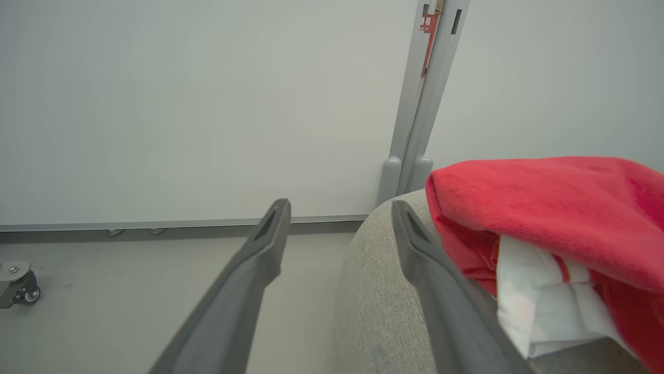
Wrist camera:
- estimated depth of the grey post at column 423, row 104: 45 cm
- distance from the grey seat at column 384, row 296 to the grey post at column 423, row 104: 37 cm
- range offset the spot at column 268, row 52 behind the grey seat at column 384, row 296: 18 cm
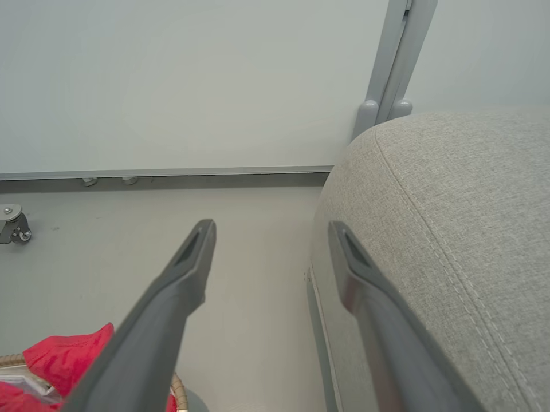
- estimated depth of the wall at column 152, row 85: 47 cm
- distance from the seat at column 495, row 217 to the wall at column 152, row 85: 50 cm
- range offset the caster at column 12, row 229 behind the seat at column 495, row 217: 32 cm
